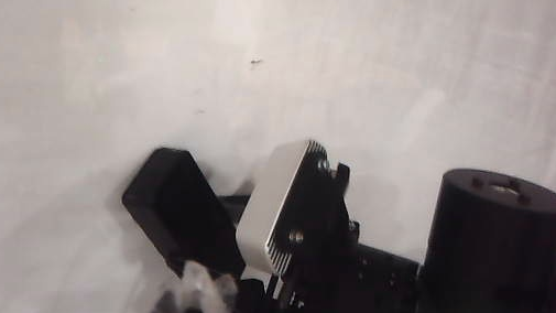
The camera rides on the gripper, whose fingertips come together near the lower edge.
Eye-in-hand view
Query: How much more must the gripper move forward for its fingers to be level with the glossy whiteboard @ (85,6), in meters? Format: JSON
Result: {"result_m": 0.118}
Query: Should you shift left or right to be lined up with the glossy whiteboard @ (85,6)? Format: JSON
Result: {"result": "left"}
